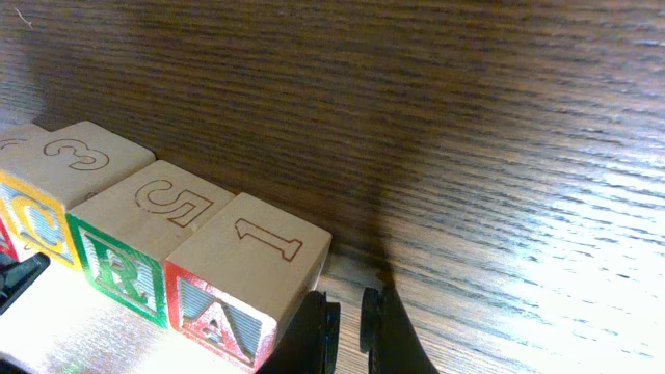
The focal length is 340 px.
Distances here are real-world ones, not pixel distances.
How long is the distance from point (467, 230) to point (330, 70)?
0.153 ft

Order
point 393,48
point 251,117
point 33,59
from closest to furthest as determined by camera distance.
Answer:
point 393,48 → point 251,117 → point 33,59

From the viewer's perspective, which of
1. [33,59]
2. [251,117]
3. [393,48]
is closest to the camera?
[393,48]

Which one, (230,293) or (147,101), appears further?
(147,101)

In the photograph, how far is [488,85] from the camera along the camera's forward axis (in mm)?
61

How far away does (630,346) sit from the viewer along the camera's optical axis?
75 mm

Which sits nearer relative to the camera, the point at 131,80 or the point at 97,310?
the point at 131,80

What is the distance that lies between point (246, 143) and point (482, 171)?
0.188ft

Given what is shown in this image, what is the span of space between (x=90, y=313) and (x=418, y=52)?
232 millimetres

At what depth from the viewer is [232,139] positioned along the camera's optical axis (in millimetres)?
90

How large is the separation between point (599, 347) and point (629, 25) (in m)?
0.071

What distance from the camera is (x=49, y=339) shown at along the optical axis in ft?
0.862

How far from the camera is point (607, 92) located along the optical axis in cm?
5.4

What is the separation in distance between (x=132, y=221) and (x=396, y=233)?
0.217 ft

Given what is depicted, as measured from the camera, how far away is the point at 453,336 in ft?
0.310

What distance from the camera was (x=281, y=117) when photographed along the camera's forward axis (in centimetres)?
8.1

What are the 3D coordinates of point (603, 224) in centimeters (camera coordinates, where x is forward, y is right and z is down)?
(6.5, 5.3, 0.8)

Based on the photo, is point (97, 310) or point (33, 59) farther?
point (97, 310)

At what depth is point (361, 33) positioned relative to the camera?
65 mm

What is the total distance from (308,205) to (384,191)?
0.073ft

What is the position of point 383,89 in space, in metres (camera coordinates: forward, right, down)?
(0.068, 0.011, -0.020)

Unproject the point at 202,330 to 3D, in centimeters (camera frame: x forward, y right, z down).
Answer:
(8.3, -3.2, 3.6)

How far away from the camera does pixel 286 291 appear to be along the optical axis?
76 millimetres
